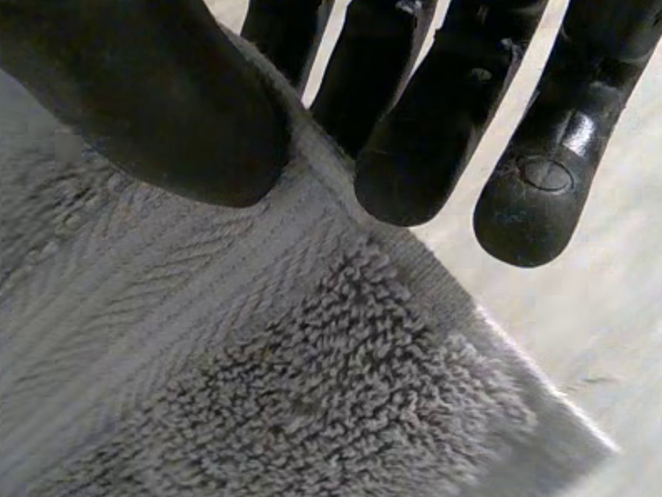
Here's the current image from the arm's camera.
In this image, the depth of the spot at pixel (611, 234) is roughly 589 millimeters.
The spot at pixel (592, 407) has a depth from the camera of 558 millimeters.
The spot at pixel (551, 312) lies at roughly 569 millimeters from the camera.
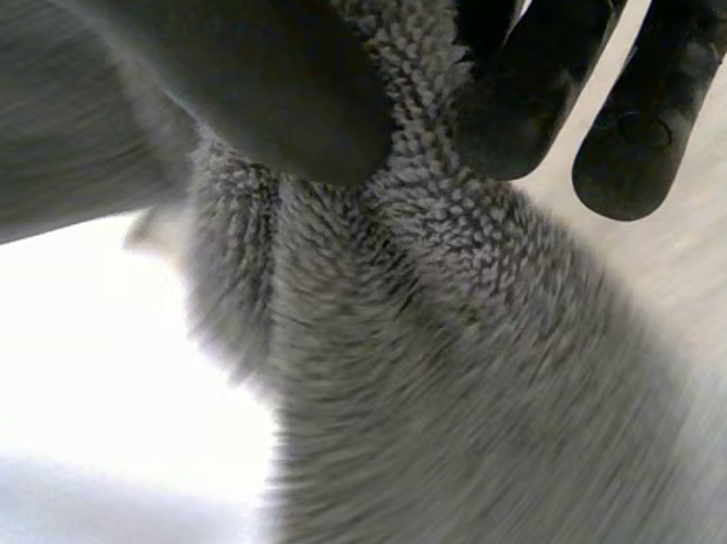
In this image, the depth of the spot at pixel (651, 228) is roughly 594 millimeters.
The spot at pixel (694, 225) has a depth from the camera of 569 millimeters.
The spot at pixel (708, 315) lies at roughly 559 millimeters from the camera.
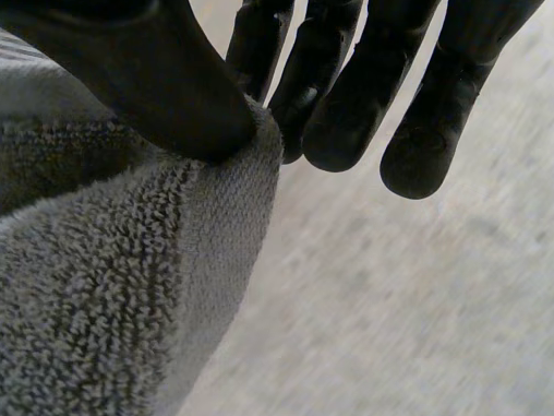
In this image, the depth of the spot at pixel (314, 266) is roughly 663 millimeters.
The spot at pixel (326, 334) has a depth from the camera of 632 millimeters.
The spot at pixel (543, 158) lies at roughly 618 millimeters from the camera.
